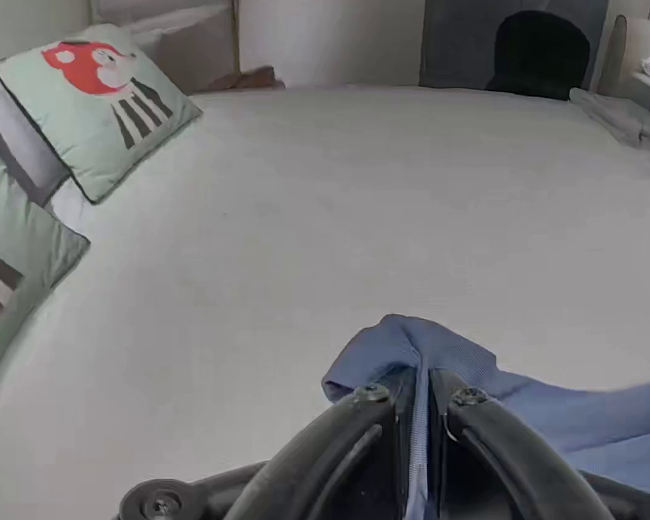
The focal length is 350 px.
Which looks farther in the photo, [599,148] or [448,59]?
[448,59]

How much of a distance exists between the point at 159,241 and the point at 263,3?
231.1cm

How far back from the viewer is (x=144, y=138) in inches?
27.16

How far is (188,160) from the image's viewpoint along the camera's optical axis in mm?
676

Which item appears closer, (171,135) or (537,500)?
(537,500)

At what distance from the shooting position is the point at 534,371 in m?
0.277

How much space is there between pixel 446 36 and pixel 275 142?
2095 mm

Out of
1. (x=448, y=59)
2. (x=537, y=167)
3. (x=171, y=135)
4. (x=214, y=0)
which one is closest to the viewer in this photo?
(x=537, y=167)

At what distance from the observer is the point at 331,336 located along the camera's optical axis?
345mm

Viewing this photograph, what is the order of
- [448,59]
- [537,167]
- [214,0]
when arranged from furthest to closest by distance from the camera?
[448,59] → [214,0] → [537,167]

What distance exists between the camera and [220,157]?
26.28 inches

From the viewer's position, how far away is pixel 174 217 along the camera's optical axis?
1.737 ft

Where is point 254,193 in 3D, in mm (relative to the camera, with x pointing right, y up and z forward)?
(-115, 103, 553)

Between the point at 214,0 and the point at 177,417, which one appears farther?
the point at 214,0

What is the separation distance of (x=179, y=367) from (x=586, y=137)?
93.0 cm

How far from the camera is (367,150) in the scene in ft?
2.067

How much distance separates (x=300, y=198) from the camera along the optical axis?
527 mm

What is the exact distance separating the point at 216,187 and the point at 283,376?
377mm

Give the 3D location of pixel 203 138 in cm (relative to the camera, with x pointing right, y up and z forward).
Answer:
(-29.1, 26.3, 75.4)

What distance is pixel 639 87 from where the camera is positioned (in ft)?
4.920

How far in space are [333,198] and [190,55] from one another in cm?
176.7

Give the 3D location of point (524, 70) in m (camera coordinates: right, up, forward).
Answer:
(0.909, 0.921, 1.308)

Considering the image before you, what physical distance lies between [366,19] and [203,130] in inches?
74.22
